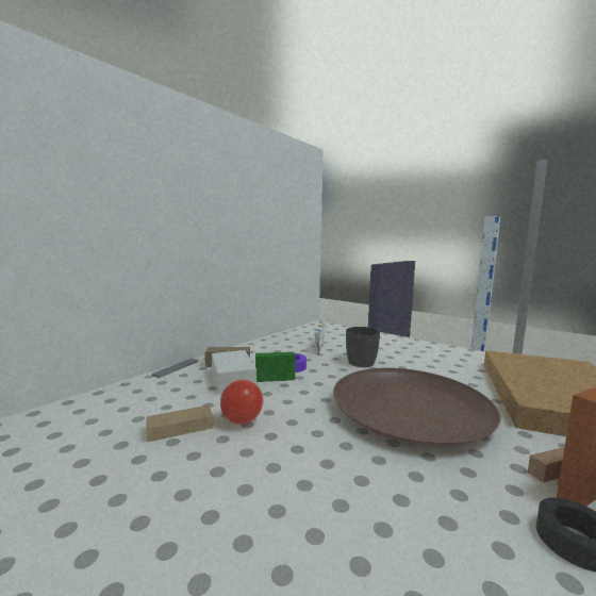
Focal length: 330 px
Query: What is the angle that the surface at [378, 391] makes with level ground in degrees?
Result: 0
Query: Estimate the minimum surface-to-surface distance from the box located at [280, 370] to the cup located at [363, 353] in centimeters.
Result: 12.0
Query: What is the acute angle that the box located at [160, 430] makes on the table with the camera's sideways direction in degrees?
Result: 24
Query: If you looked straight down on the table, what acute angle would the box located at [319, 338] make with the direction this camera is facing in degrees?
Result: 11
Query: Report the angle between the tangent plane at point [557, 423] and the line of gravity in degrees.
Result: 0
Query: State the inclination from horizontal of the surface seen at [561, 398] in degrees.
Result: 0
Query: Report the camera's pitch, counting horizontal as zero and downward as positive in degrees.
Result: 10
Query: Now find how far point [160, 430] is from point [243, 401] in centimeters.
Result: 10.3
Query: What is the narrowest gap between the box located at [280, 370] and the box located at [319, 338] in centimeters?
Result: 13.0
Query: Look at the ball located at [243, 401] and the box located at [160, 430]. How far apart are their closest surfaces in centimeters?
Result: 1.2
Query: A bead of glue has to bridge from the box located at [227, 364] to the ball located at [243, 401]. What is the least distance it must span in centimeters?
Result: 6.1
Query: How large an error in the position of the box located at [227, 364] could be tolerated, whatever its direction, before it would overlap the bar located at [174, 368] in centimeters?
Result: 6.0
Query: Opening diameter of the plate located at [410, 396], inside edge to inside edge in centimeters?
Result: 21.9
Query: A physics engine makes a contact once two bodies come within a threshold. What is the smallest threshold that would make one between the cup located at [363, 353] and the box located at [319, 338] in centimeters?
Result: 6.2
